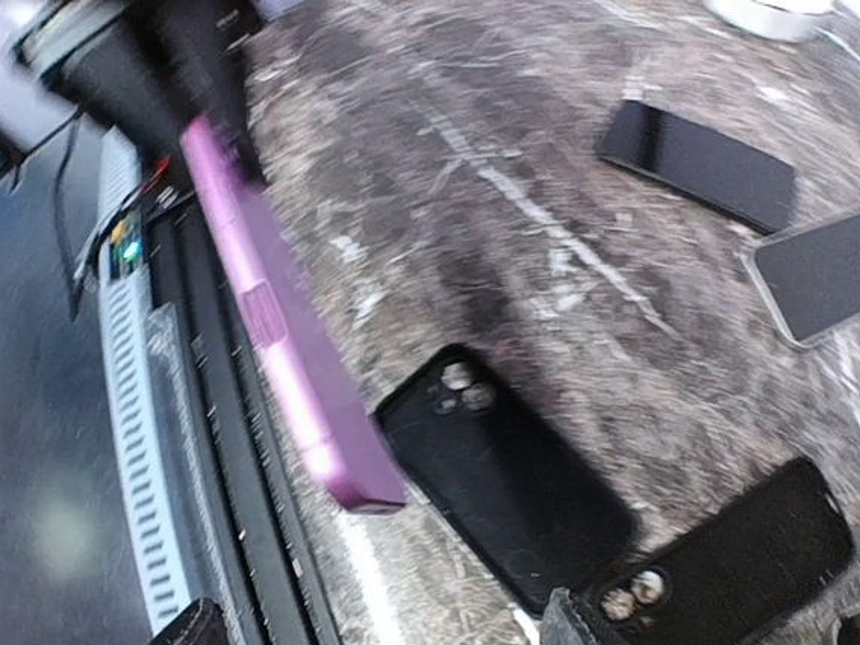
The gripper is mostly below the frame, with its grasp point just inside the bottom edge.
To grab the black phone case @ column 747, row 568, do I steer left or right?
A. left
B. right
B
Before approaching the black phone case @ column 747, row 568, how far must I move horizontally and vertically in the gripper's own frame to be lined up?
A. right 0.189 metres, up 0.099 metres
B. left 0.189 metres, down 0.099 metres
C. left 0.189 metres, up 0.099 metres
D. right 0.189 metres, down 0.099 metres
D
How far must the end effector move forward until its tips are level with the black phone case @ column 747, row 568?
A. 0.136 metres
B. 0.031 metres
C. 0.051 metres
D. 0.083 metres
D
